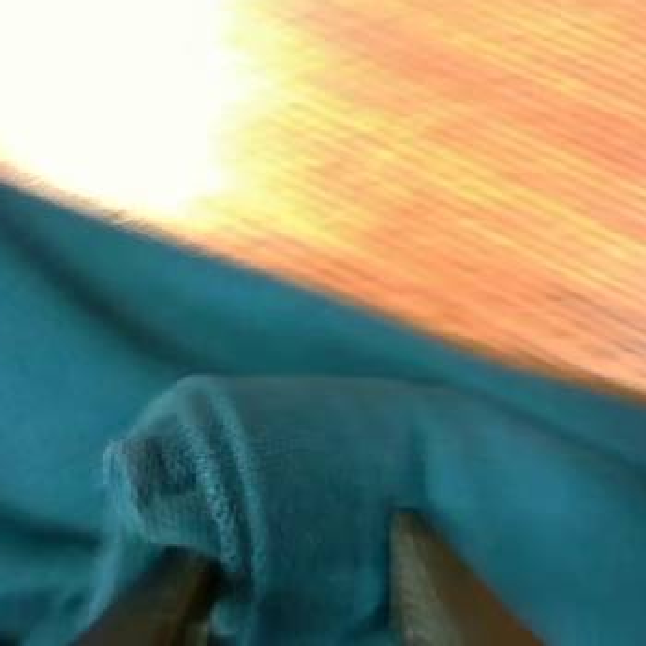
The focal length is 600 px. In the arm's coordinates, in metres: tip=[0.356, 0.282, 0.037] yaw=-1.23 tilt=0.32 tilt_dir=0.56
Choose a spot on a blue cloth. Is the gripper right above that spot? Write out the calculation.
Blue cloth: at (43, 399)
Where the gripper would land: (317, 532)
Offset right in the picture ≈ -0.059 m
Offset up in the picture ≈ 0.013 m
Picture right, in the arm's axes = (cos(yaw), sin(yaw)) = (cos(-1.23), sin(-1.23)) = (0.334, -0.942)
Picture up, in the arm's axes = (-sin(yaw), cos(yaw)) = (0.942, 0.334)
Move = offset right × picture right + offset up × picture up = -0.059 × (0.334, -0.942) + 0.013 × (0.942, 0.334) = (-0.007, 0.060) m
Target = tip + move = (0.356, 0.282) + (-0.007, 0.060) = (0.349, 0.342) m
Distance to move = √((-0.007)² + 0.060²) = 0.060 m
Lined up (within 0.02 m)? 0.060 ≥ 0.02, so no
